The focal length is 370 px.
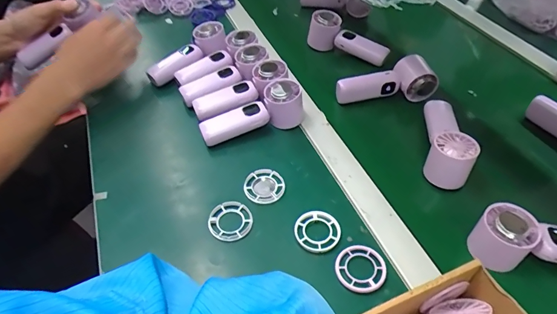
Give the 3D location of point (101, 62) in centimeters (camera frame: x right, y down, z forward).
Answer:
(-27.5, -14.6, 58.2)

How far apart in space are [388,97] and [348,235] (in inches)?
10.78

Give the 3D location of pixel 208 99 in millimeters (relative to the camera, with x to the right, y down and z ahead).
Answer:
(-110, -91, 587)

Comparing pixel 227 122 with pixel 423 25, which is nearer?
pixel 227 122

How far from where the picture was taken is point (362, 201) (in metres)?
0.465

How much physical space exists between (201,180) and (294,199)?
130 millimetres

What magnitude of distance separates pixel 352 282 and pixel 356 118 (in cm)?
31.8

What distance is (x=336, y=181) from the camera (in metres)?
0.488

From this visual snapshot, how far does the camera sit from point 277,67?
0.581m

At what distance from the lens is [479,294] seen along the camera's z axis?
34.6 centimetres

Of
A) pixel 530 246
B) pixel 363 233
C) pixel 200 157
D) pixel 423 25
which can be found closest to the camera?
pixel 530 246

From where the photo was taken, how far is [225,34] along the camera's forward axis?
68.5cm

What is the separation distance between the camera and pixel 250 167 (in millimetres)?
518

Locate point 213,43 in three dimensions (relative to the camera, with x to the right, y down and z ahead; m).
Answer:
(-0.119, -0.207, 0.686)

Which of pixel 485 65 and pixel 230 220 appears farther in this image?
pixel 485 65

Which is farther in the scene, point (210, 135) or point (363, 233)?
point (210, 135)

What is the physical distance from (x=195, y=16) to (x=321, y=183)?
54.1 cm

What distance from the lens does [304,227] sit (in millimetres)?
444

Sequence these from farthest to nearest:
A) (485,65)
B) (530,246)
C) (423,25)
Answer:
(423,25)
(485,65)
(530,246)

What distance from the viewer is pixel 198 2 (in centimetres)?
90.3

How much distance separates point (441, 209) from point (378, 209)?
0.416 ft

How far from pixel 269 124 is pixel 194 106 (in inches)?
4.84

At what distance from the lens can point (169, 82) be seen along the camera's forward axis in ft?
2.148
